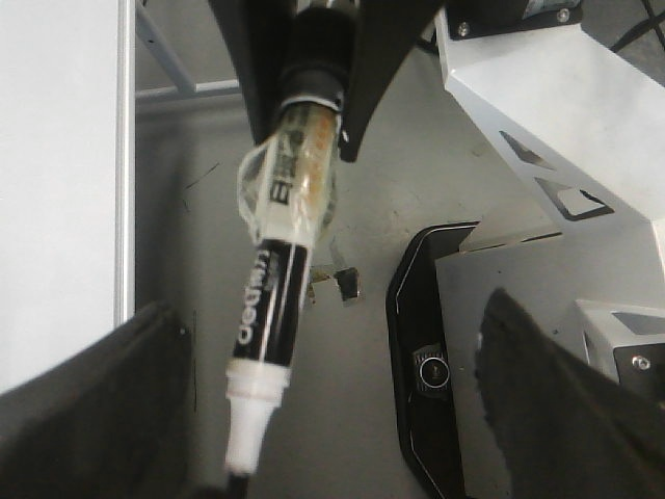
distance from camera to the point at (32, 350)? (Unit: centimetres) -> Close to 36 centimetres.
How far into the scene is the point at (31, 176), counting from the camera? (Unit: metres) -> That's 0.38 metres.
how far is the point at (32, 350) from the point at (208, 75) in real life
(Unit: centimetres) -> It comes to 92 centimetres.
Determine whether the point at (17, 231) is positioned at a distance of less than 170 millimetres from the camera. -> No.
